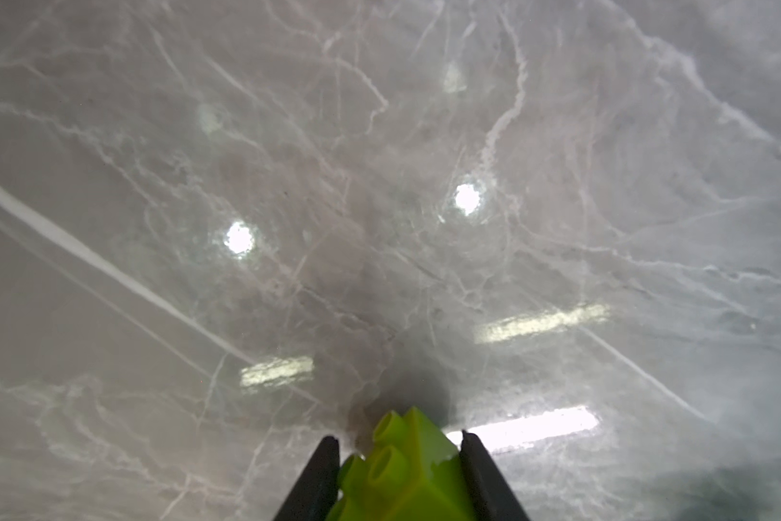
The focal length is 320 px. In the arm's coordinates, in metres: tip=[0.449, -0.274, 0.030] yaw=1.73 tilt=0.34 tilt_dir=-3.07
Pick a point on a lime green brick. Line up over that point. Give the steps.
Lime green brick: pixel (406, 489)
Where the gripper would land: (400, 430)
Gap right in the image ≈ 0.000 m
Gap up in the image ≈ 0.007 m (as if seen from straight overhead; perspective puts the point's pixel below the landing spot)
Image right, in the arm's axes = (cos(yaw), sin(yaw)) = (cos(1.73), sin(1.73)) = (-0.159, 0.987)
Image up, in the arm's axes = (-sin(yaw), cos(yaw)) = (-0.987, -0.159)
Move = gap right × image right + gap up × image up = 0.000 × (-0.159, 0.987) + 0.007 × (-0.987, -0.159) = (-0.007, -0.001) m
Target = tip + move = (0.449, -0.274) + (-0.007, -0.001) = (0.442, -0.275) m
Distance to move = √((-0.007)² + (-0.001)²) = 0.007 m
Lined up before the move (within 0.02 m)? 0.007 < 0.02, so yes
